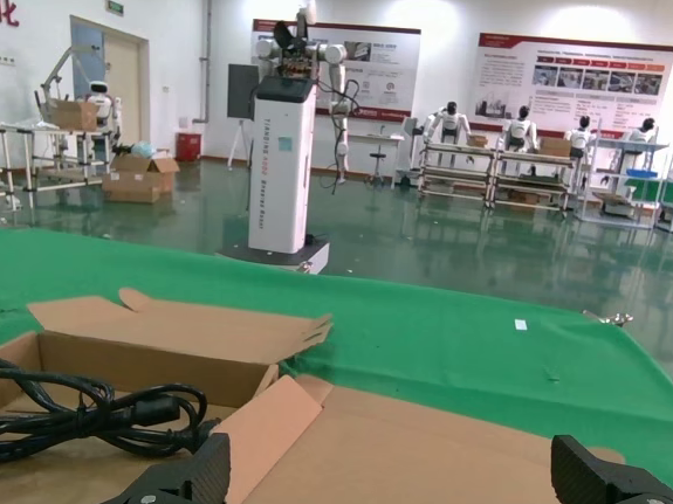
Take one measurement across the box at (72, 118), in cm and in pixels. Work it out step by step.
Real size ≈ 29.9 cm
Opposite edges: (72, 130), (74, 101)
Size in pixels = √((74 − 72)² + (130 − 101)²) = 29 px
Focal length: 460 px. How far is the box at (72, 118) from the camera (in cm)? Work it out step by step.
Depth = focal length × real size / size in pixels = 460 × 29.9 / 29 = 474.3 cm
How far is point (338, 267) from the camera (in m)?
3.328
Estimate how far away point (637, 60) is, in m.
5.825
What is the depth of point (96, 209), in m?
4.231
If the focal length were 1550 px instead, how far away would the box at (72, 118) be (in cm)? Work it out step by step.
Depth = focal length × real size / size in pixels = 1550 × 29.9 / 29 = 1598.1 cm
